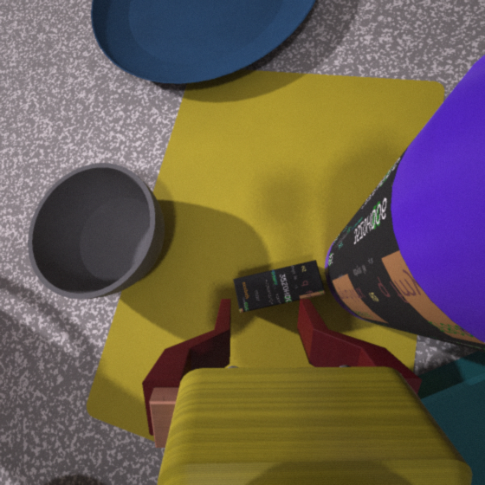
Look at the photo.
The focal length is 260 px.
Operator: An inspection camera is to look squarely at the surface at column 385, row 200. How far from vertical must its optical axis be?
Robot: around 90 degrees
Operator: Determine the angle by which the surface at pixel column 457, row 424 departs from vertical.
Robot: around 90 degrees
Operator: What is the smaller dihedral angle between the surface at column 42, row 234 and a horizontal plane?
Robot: around 85 degrees
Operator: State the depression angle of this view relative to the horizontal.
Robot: around 74 degrees
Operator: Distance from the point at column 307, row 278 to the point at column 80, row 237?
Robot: around 18.3 centimetres
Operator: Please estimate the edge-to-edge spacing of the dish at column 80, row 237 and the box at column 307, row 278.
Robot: around 5.6 centimetres
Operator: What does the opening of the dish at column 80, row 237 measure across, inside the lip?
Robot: around 8.9 centimetres
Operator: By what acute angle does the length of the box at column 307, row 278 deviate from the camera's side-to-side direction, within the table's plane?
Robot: around 12 degrees
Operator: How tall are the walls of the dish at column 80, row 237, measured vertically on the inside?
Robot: around 3.2 centimetres
